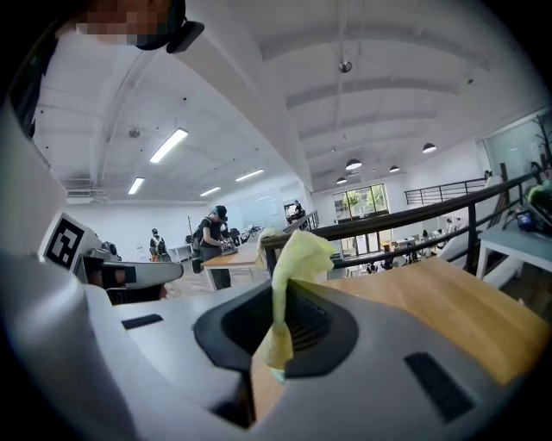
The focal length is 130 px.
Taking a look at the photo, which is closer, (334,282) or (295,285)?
(295,285)

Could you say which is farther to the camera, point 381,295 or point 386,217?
point 386,217

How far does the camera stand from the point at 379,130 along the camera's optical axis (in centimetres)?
338.1

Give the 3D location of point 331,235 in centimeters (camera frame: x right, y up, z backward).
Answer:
(28.1, -10.2, -69.1)

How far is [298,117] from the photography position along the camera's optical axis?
2.920m

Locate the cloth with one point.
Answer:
(297, 254)

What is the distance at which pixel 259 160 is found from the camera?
4876 mm

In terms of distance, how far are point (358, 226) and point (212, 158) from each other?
15.842ft

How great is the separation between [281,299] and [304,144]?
488.1 centimetres

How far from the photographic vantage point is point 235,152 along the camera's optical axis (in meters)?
4.098

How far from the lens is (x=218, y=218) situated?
67.50 inches

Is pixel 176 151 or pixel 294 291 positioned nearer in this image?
pixel 294 291

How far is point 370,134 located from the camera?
3676mm

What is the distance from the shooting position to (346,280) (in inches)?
22.52

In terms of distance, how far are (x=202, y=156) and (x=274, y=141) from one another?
329.3 centimetres

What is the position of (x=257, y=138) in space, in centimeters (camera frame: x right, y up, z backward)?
(-74.0, 247.8, -366.8)

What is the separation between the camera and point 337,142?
4.172m

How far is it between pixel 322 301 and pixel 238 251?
74.51 inches
